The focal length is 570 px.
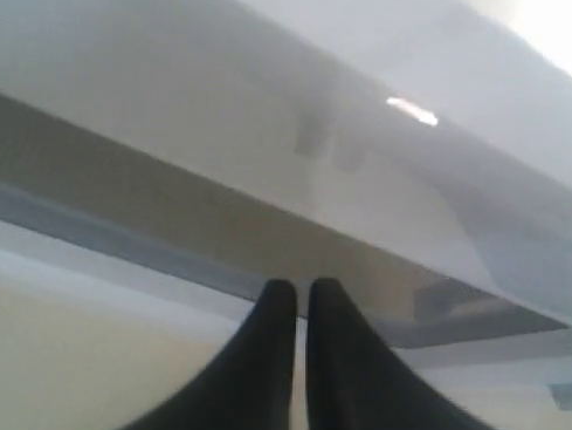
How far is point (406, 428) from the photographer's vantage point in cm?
6.6

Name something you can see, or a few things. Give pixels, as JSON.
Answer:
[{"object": "door", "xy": [296, 104]}]

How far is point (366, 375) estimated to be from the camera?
8.1cm

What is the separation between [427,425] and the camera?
0.066m

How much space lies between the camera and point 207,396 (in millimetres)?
75

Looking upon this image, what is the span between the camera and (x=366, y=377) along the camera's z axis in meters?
0.080
